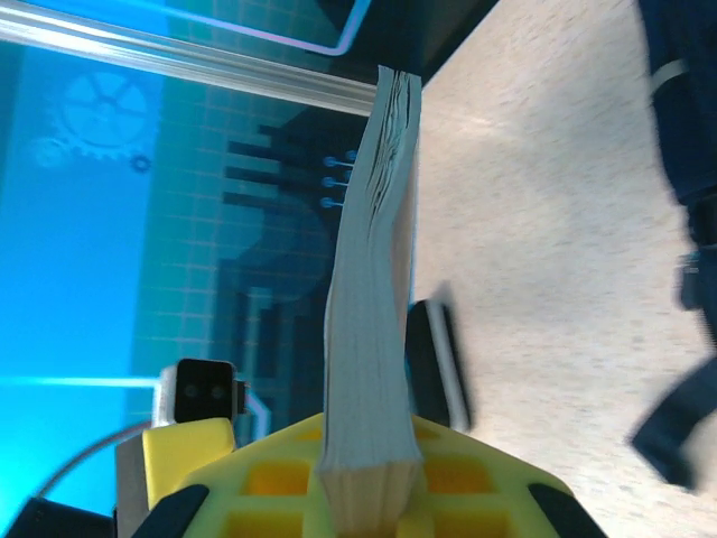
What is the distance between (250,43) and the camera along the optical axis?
66.8 centimetres

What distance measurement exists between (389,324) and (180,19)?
28.35 inches

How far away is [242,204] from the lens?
0.705m

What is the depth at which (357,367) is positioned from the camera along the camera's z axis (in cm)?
6.3

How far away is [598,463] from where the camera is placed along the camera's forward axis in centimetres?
32.8

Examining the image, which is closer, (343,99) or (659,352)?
(659,352)

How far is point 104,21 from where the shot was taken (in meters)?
0.635

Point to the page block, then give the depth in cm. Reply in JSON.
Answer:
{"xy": [375, 280], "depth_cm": 7.0}

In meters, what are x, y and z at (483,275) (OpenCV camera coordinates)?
(0.142, 0.002, 0.504)

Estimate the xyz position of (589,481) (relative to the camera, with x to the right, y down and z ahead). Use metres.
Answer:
(0.177, 0.160, 0.334)

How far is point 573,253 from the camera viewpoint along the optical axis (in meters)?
0.375

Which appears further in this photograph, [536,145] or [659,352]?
[536,145]

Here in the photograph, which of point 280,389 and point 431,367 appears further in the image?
point 280,389

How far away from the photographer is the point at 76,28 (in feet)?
2.054

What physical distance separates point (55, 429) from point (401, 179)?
0.699 meters

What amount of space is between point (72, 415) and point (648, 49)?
75.6cm

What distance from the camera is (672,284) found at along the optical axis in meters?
0.287

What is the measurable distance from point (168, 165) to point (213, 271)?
0.587ft
